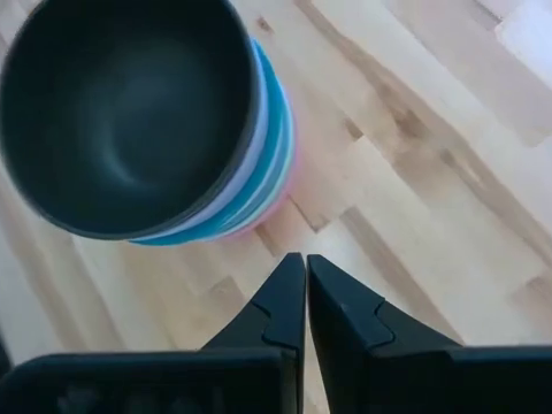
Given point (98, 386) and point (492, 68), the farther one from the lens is point (492, 68).
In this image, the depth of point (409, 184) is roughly 0.314 m.
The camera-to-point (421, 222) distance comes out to 0.308 m.
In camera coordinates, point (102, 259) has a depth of 0.398 m.
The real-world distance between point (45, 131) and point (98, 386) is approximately 0.244 m.
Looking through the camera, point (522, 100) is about 0.296 m away.
